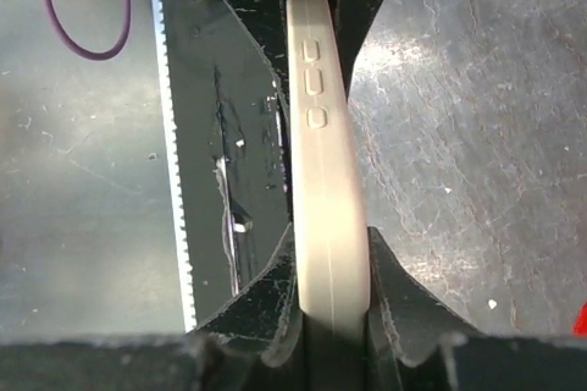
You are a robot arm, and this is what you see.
Prompt: What is the projected distance from the fingertips to the side button @ (316, 113) along the approach direction?
Response: 0.005 m

Prompt: Determine the left-right offset of the side button @ (316, 113) from the fingertips.
Response: Left: 0.004 m

